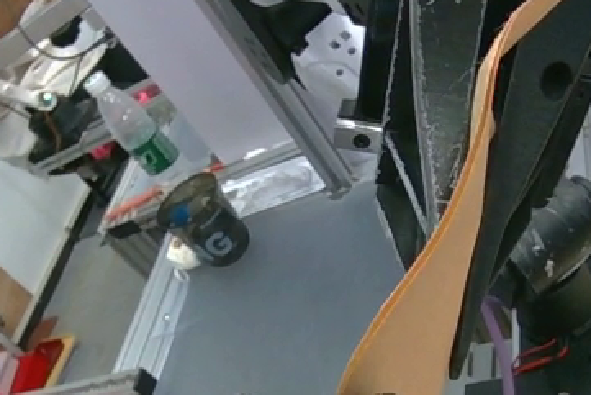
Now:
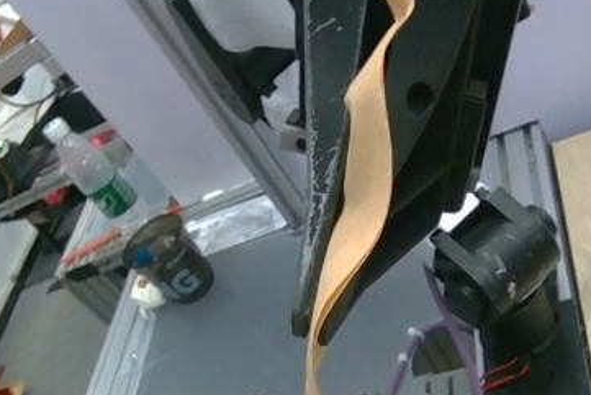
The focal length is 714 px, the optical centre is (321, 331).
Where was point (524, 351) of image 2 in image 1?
[564, 332]
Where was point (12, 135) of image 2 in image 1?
[60, 88]
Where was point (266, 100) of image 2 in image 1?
[296, 58]
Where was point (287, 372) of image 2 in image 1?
[320, 339]
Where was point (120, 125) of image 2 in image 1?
[160, 80]
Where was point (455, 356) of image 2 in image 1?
[485, 331]
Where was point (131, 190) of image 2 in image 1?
[173, 148]
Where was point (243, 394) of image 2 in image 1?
[271, 362]
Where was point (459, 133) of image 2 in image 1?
moved
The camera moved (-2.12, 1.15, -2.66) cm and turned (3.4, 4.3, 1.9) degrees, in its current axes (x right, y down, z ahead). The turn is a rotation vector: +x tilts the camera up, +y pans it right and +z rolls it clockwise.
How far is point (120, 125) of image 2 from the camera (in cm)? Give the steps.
Match in image 1: (160, 80)
Lens distortion: small
Corrected for the turn = (160, 80) rotated by (-3.4, -4.3, -1.9) degrees = (99, 128)
Shift in x = 99 - 120 = -21 px
Pixels from centre = 99 - 321 = -222 px
Depth = (focal length · move right - pixels from centre · move ahead) / shift = (714 · (-2.12) - (-222) · (-2.66)) / (-21) = (-1513.68 - 590.52) / (-21) = -2104.2 / (-21) = 100.2 cm
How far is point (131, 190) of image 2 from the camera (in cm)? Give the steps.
Match in image 1: (173, 148)
Lens distortion: small
Corrected for the turn = (173, 148) rotated by (-3.4, -4.3, -1.9) degrees = (113, 195)
Shift in x = 113 - 131 = -18 px
Pixels from centre = 113 - 321 = -208 px
Depth = (focal length · move right - pixels from centre · move ahead) / shift = (714 · (-2.12) - (-208) · (-2.66)) / (-18) = (-1513.68 - 553.28) / (-18) = -2066.96 / (-18) = 114.8 cm
